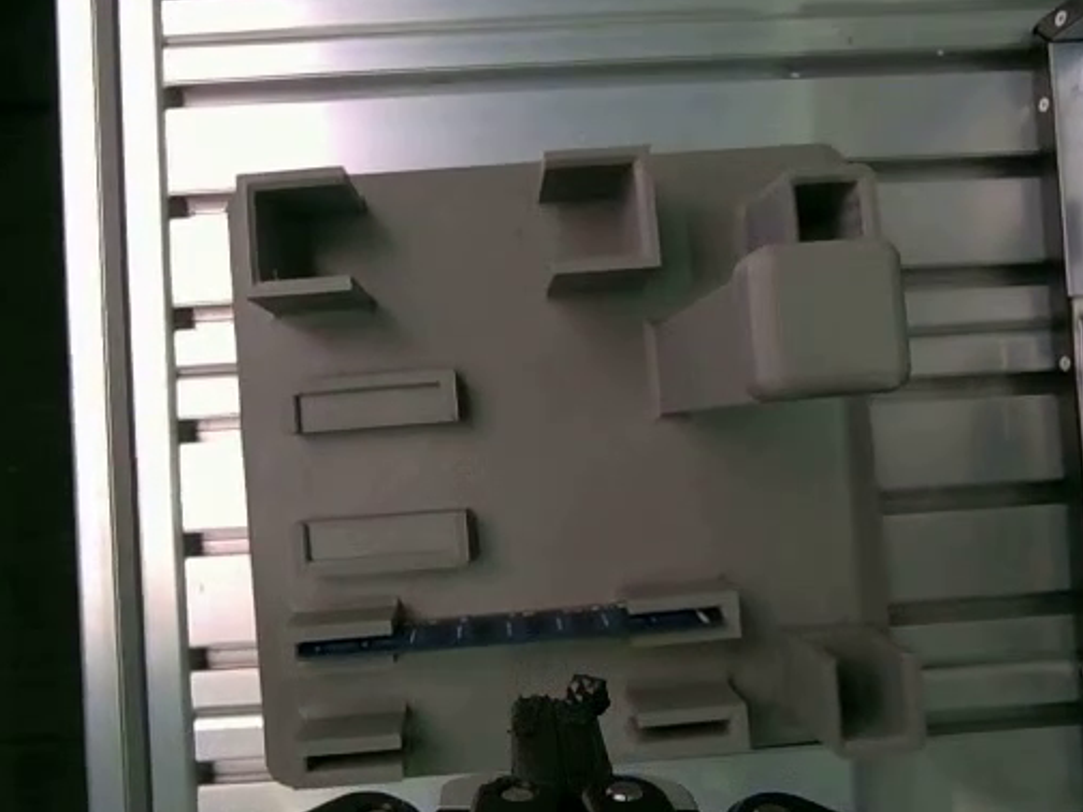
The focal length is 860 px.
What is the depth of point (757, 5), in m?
0.307
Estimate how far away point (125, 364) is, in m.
0.305
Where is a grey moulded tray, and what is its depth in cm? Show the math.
Position in the image: (555, 419)
Opposite edges: (249, 479), (869, 444)
Size in the image = √((869 - 249)² + (479 - 444)²) = 621 px
Physical size ≈ 21.5 cm
Distance from the camera = focal length · physical size / size in the image = 860 · 21.5 / 621 = 29.8 cm
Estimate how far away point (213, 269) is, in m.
0.300
